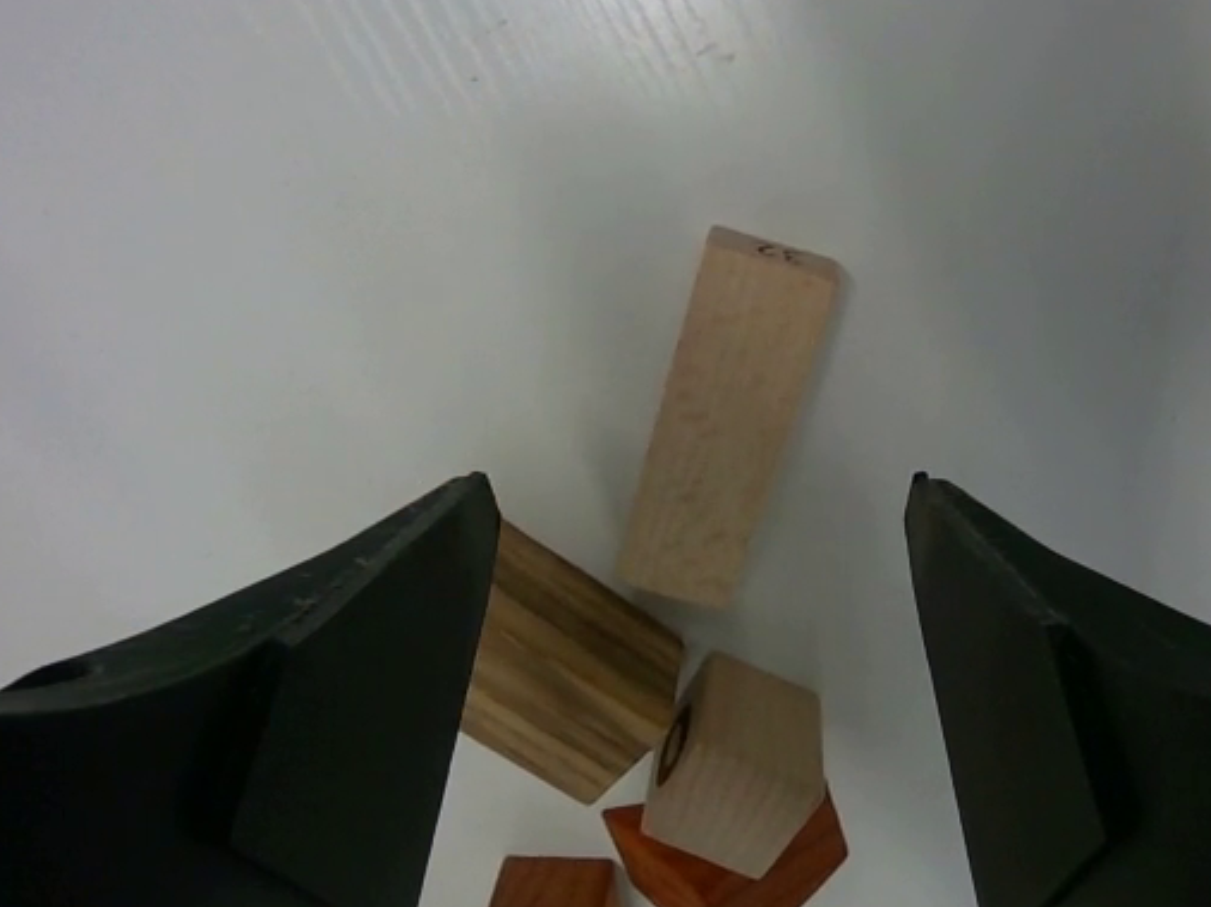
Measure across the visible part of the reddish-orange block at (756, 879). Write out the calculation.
Real size: about 5.0 cm
Edge pixels: (634, 887), (830, 875)
Size in pixels = sqrt((830 - 634)^2 + (887 - 875)^2) = 196 px
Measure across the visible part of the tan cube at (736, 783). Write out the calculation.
Real size: about 4.1 cm
Edge pixels: (704, 858), (782, 680)
Size in pixels = sqrt((782 - 704)^2 + (858 - 680)^2) = 194 px
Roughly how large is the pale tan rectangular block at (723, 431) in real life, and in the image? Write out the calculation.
Real size: about 7.5 cm
Edge pixels: (676, 596), (778, 244)
Size in pixels = sqrt((778 - 676)^2 + (596 - 244)^2) = 366 px
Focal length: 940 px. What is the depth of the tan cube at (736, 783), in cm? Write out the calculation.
Depth = focal length * real size / size in pixels = 940 * 4.1 / 194 = 19.9 cm
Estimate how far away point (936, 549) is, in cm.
13.6
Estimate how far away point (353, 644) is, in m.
0.098
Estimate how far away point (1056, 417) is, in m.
0.188
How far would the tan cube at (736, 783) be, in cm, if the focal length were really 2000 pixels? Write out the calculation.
Depth = focal length * real size / size in pixels = 2000 * 4.1 / 194 = 42.3 cm
